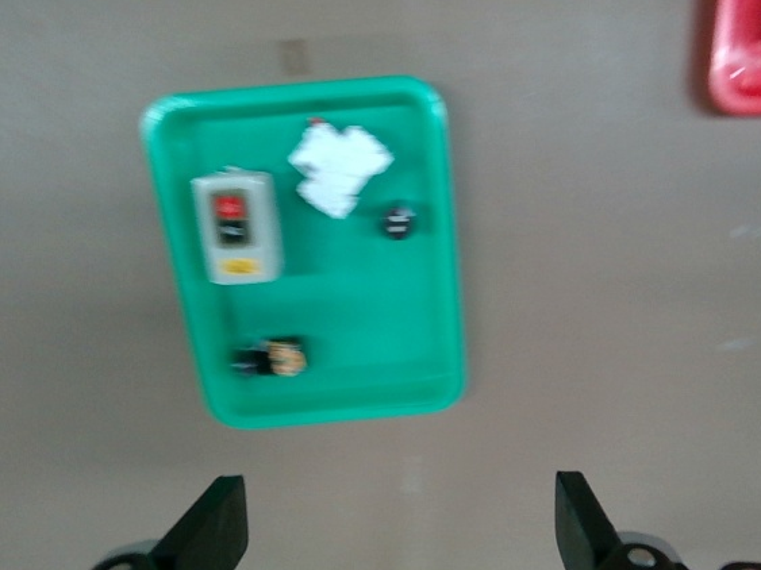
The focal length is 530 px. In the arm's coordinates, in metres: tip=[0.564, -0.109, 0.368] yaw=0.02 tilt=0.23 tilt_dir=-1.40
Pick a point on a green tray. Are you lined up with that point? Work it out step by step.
Green tray: pixel (371, 300)
Where the gripper would land: (412, 231)
Offset right in the picture ≈ -0.045 m
Offset up in the picture ≈ -0.072 m
Picture right, in the arm's axes = (cos(yaw), sin(yaw)) = (cos(0.02), sin(0.02)) = (1.000, 0.020)
Picture up, in the arm's axes = (-sin(yaw), cos(yaw)) = (-0.020, 1.000)
Move = offset right · picture right + offset up · picture up = -0.045 · (1.000, 0.020) + (-0.072) · (-0.020, 1.000) = (-0.044, -0.073) m
New position = tip + move = (0.564, -0.109) + (-0.044, -0.073) = (0.520, -0.182) m
Length of the move = √((-0.044)² + (-0.073)²) = 0.085 m
Lined up (within 0.02 m)? 0.085 ≥ 0.02, so no
